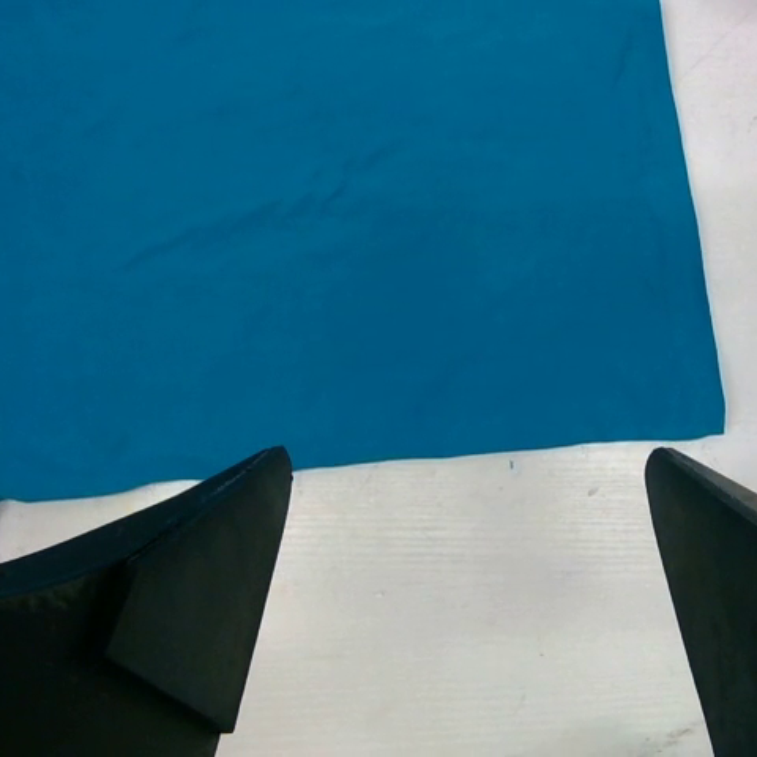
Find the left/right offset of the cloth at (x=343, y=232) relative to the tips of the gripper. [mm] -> Should be 64 mm left.
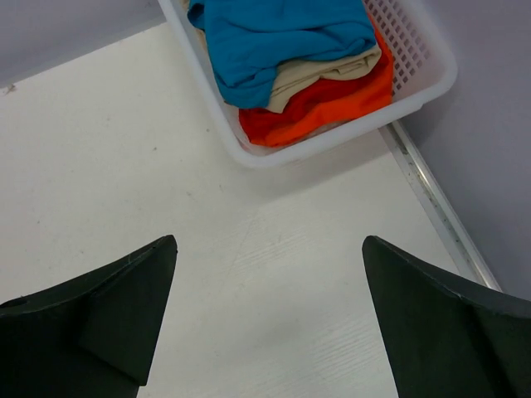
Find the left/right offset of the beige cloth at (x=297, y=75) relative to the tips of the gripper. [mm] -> Should be 29 mm right.
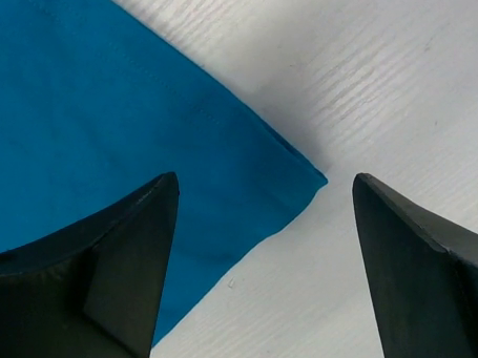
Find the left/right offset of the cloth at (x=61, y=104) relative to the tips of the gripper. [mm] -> Should be 87 mm left.
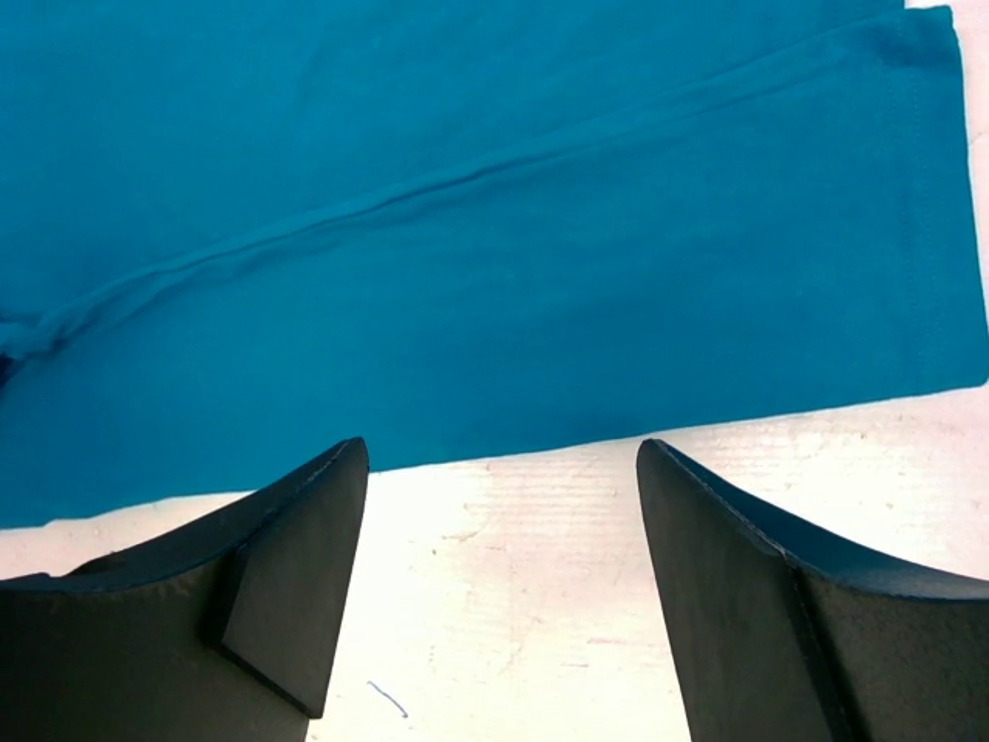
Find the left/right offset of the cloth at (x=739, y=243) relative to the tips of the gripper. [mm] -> Should be 85 mm right.
